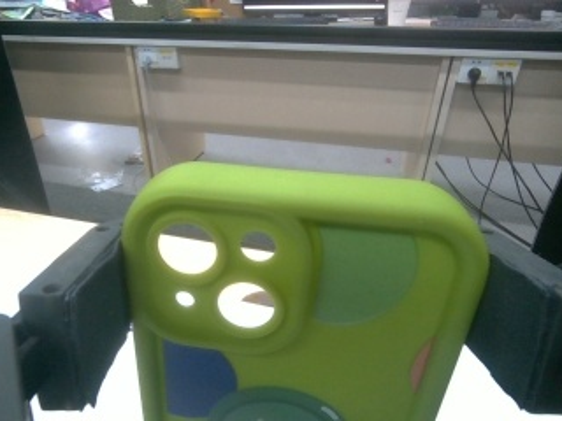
**I need the depth offset of the spot at column 95, row 116 relative to the phone case near column 306, row 307, please. Use meters. Answer in a sentence.**
Taking the phone case near column 306, row 307 as the reference, the spot at column 95, row 116 is farther away by 1.59 metres.

**At what distance from the camera does the spot at column 392, row 258 appear? Use meters. Answer in a sentence.**
In this image, the depth of the spot at column 392, row 258 is roughly 0.08 metres.

**Estimate the camera's range to the spot at column 74, row 172. Use meters. Answer in a sentence.**
The range from the camera to the spot at column 74, row 172 is 1.97 metres.

**Which sits closer to the camera, the spot at column 436, row 313 or the spot at column 557, row 235, in this frame? Answer in a sentence.**
Checking the spot at column 436, row 313 against the spot at column 557, row 235, the one with less depth is the spot at column 436, row 313.

**What is the depth value of the spot at column 396, row 69? Use meters. Answer in a sentence.**
The distance between the lens and the spot at column 396, row 69 is 1.36 metres.

